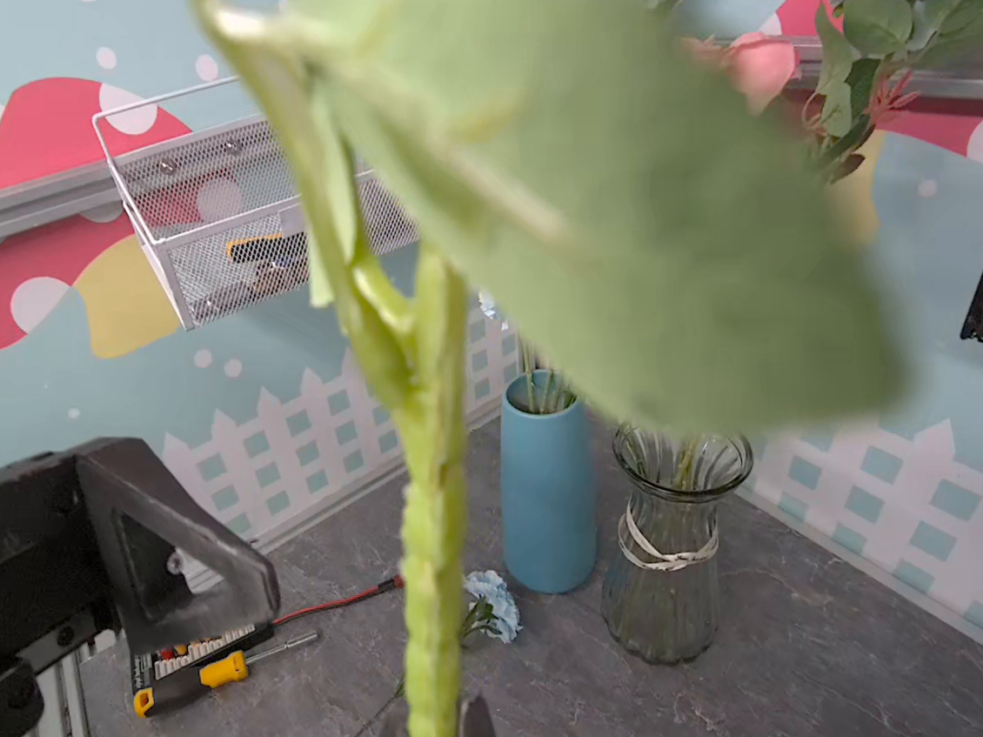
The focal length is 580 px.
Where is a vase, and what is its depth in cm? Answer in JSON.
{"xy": [547, 477], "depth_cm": 53.4}
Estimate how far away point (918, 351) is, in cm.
51.2
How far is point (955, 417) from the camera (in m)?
0.510
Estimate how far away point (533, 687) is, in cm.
55.0
